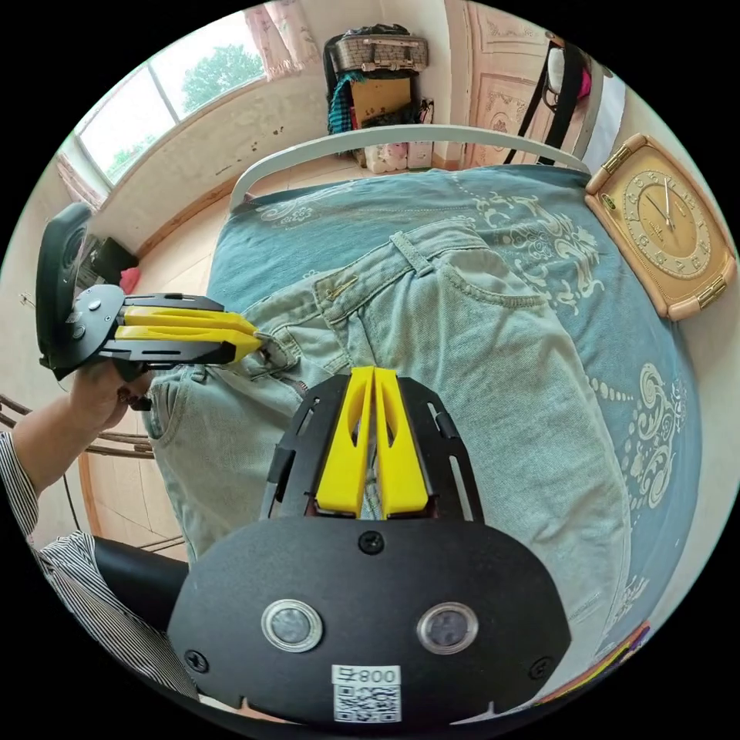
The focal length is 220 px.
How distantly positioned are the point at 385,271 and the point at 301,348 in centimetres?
11.9

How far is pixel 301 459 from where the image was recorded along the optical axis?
2.75 inches

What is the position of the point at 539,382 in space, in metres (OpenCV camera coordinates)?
(0.170, 0.005, 0.183)

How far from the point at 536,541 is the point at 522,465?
89 mm

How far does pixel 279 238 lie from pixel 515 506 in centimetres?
46.4

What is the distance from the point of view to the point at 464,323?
0.646 ft

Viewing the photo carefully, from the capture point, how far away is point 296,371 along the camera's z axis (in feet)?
0.698

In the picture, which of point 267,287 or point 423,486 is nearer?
point 423,486

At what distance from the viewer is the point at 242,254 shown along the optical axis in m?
0.290

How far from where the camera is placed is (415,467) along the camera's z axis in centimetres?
6.9

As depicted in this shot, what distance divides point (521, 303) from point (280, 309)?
0.269 metres

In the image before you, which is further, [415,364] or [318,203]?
[318,203]

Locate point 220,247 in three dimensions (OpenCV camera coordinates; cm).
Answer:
(-29.2, -24.9, 30.9)

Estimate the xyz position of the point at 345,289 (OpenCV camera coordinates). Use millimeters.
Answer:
(-30, -96, 223)

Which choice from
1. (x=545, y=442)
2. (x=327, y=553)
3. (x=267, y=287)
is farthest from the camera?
(x=267, y=287)

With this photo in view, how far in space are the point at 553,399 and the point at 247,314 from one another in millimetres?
358

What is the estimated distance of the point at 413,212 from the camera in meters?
0.275

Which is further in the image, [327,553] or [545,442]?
[545,442]

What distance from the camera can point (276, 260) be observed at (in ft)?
0.899

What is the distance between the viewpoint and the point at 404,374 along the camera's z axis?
193 millimetres

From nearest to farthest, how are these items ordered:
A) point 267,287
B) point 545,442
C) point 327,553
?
1. point 327,553
2. point 545,442
3. point 267,287

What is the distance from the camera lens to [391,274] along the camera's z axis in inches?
8.41

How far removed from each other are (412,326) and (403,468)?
6.06 inches
